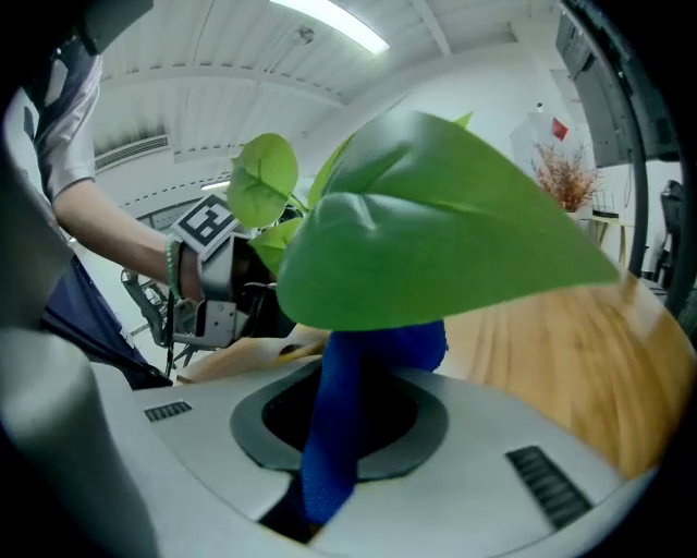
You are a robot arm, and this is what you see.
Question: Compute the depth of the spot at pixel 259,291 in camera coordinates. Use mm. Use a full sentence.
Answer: The z-distance from the camera to the spot at pixel 259,291 is 162 mm.

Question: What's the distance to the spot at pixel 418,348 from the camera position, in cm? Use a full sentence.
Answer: From where the picture was taken, the spot at pixel 418,348 is about 9.7 cm away.

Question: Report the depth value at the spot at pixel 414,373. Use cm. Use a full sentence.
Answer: From where the picture was taken, the spot at pixel 414,373 is about 7.8 cm away.

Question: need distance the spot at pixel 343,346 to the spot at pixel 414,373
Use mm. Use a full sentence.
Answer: Going straight from the spot at pixel 343,346 to the spot at pixel 414,373 covers 43 mm.

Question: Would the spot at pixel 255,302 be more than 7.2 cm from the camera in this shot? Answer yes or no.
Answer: Yes

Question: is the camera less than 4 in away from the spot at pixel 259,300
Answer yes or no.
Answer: No

